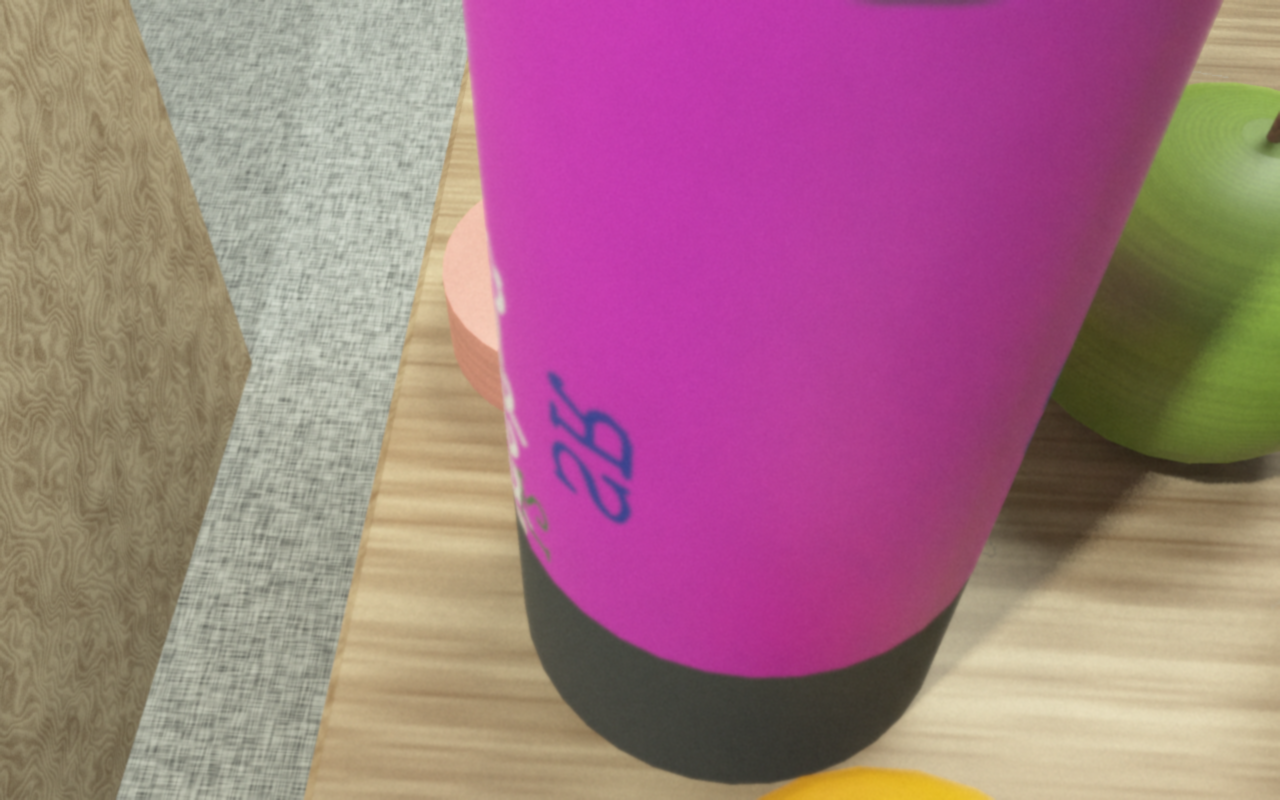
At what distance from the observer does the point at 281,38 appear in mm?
1395

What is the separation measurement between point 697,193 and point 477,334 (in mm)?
139

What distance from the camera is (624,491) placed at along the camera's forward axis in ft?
0.51

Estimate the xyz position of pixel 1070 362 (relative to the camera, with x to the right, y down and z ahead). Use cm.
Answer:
(7.7, -0.7, 23.0)

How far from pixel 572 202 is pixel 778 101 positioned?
0.03 metres

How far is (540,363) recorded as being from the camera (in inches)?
5.91

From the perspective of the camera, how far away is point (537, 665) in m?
0.23

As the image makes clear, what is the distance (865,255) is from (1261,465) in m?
0.18

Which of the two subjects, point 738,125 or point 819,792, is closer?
point 738,125

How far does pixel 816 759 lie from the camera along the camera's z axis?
0.21m

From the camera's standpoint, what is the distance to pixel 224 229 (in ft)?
3.98

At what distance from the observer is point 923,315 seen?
0.12 meters

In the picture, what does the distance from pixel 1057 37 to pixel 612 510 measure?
8.2 centimetres

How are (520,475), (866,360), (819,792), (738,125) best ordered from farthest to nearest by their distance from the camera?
1. (520,475)
2. (819,792)
3. (866,360)
4. (738,125)

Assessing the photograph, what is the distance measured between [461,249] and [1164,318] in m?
0.13

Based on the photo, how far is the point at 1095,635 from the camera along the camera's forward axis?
0.758ft

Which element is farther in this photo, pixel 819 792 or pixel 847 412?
pixel 819 792

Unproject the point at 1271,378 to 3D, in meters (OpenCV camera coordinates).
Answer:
(0.104, -0.004, 0.212)

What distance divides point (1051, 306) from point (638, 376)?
43 millimetres

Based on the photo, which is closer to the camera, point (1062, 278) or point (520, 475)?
point (1062, 278)

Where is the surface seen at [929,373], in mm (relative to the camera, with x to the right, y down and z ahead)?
(29, -3, 130)

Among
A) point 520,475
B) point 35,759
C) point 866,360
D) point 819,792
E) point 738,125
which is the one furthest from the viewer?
point 35,759

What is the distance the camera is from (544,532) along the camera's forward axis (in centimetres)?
18.2
